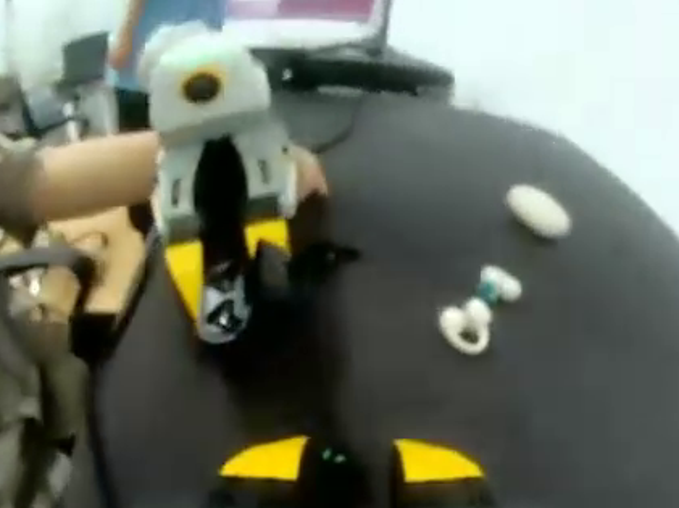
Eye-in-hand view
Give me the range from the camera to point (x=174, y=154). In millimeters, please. Roughly 202 millimeters.
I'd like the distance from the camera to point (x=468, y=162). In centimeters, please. Somewhere near 37.6 centimeters.
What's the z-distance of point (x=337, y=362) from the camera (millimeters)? It's about 155 millimeters away.
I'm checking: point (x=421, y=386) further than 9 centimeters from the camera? Yes.
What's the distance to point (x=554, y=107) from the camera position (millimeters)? Point (x=554, y=107) sits about 667 millimeters away.
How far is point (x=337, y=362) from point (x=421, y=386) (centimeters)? 4.1 centimeters or so.
